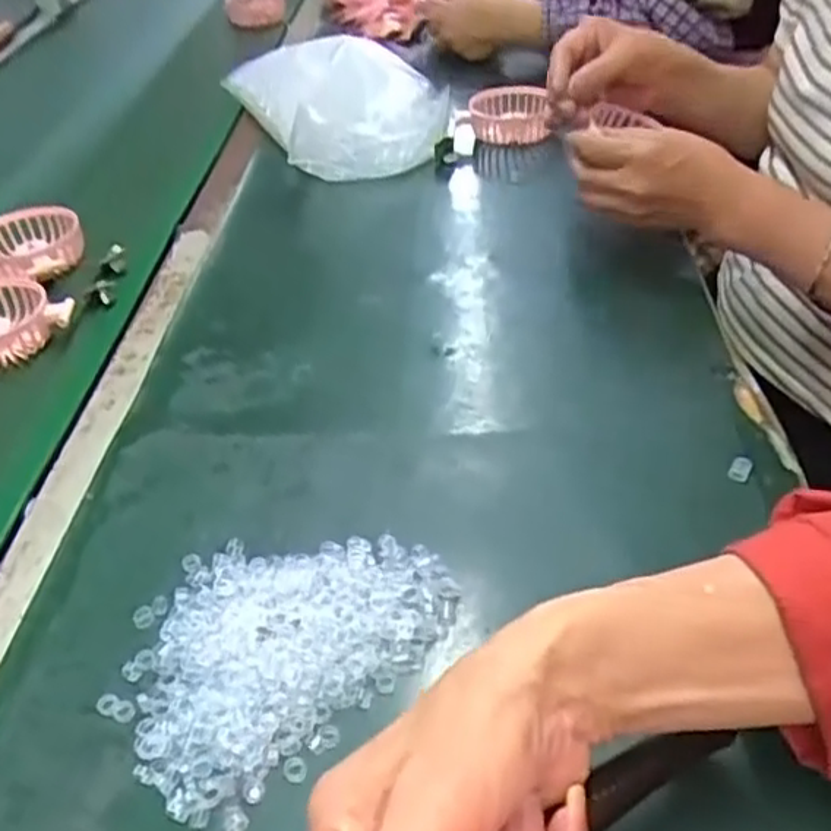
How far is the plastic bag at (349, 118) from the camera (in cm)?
89.9
